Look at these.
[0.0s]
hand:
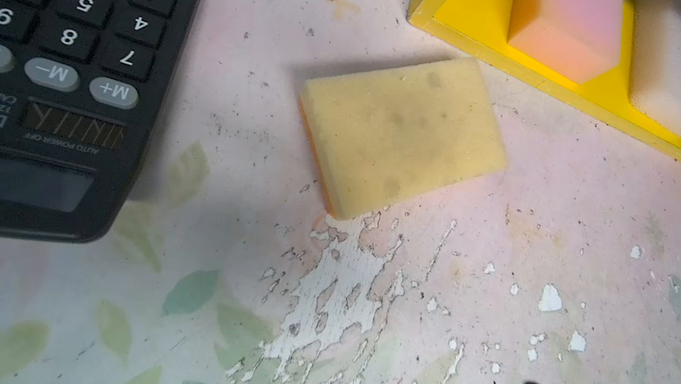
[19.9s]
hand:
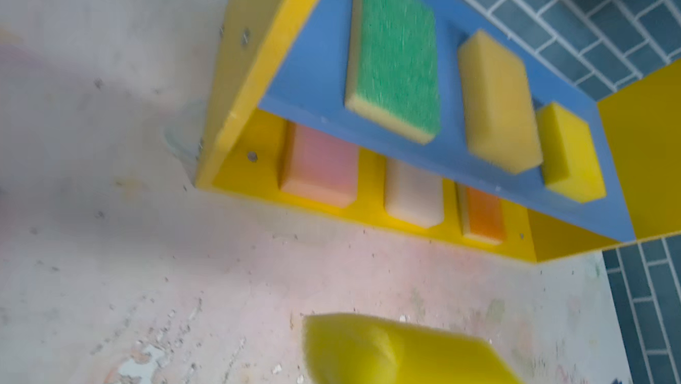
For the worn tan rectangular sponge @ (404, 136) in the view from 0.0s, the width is 6.8 centimeters.
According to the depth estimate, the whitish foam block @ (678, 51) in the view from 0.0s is 26.8 centimeters from the camera.
